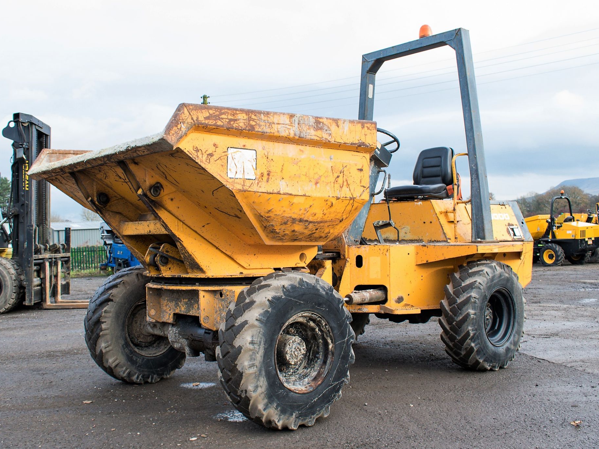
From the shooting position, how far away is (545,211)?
37.1 m

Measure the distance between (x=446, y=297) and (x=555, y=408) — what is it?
4.53 ft

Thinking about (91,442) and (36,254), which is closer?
(91,442)

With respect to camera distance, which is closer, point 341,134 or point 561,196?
point 341,134

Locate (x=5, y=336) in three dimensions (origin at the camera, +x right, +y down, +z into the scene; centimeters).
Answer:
(-392, 150, 731)

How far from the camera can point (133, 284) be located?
4740 millimetres

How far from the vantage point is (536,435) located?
358cm

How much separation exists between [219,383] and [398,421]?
164cm

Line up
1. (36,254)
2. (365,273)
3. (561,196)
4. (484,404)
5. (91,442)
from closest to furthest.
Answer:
1. (91,442)
2. (484,404)
3. (365,273)
4. (36,254)
5. (561,196)

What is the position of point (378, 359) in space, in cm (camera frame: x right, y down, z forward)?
(84, 145, 587)

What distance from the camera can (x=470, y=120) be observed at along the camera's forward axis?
556 cm

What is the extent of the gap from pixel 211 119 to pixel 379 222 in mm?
2506

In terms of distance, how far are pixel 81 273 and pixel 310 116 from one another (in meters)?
18.0

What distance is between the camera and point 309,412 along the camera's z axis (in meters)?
3.68

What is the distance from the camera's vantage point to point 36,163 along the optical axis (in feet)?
13.8

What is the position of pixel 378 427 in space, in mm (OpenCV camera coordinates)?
(532, 1373, 3718)

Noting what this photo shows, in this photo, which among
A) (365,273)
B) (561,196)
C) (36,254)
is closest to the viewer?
(365,273)

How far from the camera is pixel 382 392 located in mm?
4599

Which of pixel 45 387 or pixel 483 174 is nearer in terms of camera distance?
pixel 45 387

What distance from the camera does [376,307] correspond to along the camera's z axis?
5044 mm

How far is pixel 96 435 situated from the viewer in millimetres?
3564

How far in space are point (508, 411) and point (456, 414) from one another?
416 millimetres

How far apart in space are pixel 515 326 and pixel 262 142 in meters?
3.51
